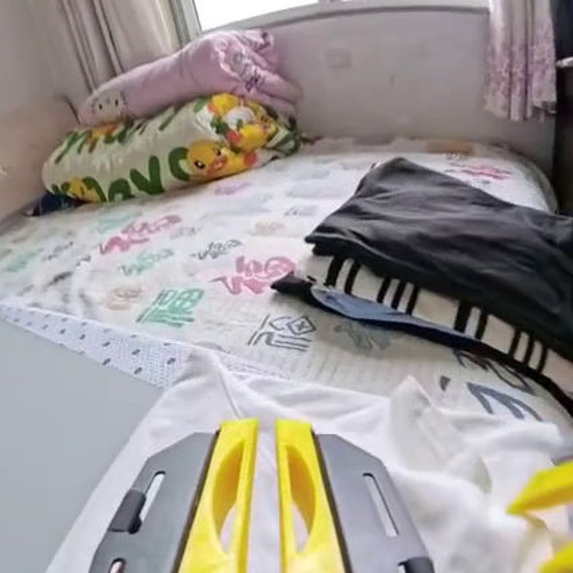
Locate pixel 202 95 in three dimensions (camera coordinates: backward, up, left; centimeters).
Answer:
(-163.4, 89.2, 35.5)

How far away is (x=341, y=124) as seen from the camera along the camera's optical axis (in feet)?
6.71

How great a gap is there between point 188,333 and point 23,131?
279.9cm

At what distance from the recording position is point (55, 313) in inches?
30.83

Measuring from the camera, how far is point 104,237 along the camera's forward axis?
1222 millimetres

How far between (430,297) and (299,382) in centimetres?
22.6

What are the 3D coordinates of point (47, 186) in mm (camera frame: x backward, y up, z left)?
(-1977, 690, 1368)

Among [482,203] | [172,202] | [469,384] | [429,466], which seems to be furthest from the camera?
[172,202]

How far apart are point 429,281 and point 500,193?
0.78 metres

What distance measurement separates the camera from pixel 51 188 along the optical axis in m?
1.97

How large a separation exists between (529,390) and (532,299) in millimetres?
127

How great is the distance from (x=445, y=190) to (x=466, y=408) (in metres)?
0.43

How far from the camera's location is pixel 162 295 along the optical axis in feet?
2.42

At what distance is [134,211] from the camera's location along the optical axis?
1.42 meters

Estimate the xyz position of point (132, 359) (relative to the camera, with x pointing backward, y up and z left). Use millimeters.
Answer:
(-557, -107, 244)

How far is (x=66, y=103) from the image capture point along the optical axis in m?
2.62

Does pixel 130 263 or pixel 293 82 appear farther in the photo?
pixel 293 82

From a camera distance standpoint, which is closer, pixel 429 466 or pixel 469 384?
pixel 429 466

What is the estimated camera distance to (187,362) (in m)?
0.51

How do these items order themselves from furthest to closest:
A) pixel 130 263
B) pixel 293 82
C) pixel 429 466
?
pixel 293 82 > pixel 130 263 > pixel 429 466

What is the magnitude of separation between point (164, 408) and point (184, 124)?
1393 millimetres

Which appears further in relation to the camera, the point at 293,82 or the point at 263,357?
the point at 293,82

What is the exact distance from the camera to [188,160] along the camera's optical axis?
1538 millimetres
